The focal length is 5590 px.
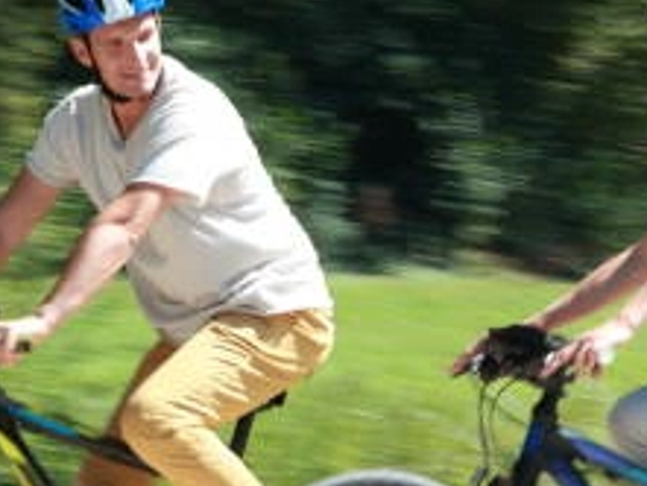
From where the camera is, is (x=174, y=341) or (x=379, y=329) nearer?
(x=174, y=341)

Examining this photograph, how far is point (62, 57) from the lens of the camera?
37.4m

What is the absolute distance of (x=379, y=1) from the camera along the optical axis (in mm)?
46448

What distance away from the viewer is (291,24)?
4492 centimetres

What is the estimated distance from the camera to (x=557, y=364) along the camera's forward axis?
1093 centimetres

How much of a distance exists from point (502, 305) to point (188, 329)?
29001 millimetres

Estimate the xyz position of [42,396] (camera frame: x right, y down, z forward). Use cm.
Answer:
(-117, 64, 2333)

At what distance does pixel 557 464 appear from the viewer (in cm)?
1149

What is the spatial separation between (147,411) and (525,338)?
1.02 metres

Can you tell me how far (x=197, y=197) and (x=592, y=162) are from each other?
3436cm

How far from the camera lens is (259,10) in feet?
142

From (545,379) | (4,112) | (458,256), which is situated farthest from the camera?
(458,256)

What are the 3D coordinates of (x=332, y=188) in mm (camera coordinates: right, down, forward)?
(67, -417, 43131)

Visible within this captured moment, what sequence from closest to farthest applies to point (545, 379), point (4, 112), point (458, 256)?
point (545, 379)
point (4, 112)
point (458, 256)

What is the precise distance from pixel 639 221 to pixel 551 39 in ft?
5.48

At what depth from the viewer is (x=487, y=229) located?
46892mm

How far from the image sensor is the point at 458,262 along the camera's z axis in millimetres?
46568

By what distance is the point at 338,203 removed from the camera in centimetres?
4423

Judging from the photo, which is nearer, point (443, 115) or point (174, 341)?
point (174, 341)

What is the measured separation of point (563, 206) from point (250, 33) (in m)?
4.38

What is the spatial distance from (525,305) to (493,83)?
6.41 meters

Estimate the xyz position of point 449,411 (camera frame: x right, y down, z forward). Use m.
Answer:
(0.62, 0.83, 27.72)
